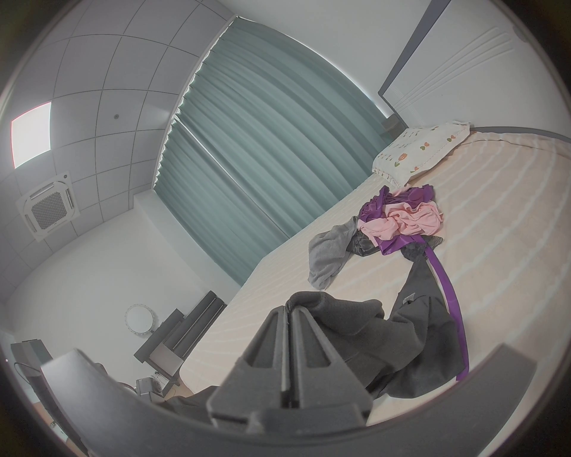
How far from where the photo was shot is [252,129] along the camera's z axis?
1.532 m

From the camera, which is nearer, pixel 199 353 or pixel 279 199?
pixel 199 353

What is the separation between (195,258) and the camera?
2.578 metres

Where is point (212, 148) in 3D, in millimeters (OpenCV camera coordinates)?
(-961, -1060, 1778)

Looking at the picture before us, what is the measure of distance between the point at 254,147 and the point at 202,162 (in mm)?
859

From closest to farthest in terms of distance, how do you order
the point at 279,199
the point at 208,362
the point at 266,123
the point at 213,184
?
the point at 208,362 → the point at 266,123 → the point at 279,199 → the point at 213,184

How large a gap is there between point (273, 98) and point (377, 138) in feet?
3.695

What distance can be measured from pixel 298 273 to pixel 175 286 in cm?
266.1

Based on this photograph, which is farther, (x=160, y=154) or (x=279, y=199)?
(x=160, y=154)

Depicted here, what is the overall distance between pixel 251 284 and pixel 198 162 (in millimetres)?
1858

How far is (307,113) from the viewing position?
4.278ft

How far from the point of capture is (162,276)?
2.222 m

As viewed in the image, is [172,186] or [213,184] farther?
[172,186]

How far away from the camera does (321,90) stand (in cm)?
116.1

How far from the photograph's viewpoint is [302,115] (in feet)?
4.347

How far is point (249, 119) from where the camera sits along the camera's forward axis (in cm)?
148.3

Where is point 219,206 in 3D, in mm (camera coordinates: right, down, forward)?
(-984, -330, 2180)

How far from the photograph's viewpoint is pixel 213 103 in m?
1.495

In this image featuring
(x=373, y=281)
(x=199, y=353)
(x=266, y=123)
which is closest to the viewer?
(x=373, y=281)

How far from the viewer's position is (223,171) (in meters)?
1.885

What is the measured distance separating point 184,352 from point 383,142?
361.7 cm

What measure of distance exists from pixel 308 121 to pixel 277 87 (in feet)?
1.714

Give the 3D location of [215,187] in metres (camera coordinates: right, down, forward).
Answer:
(-0.992, -0.582, 2.046)
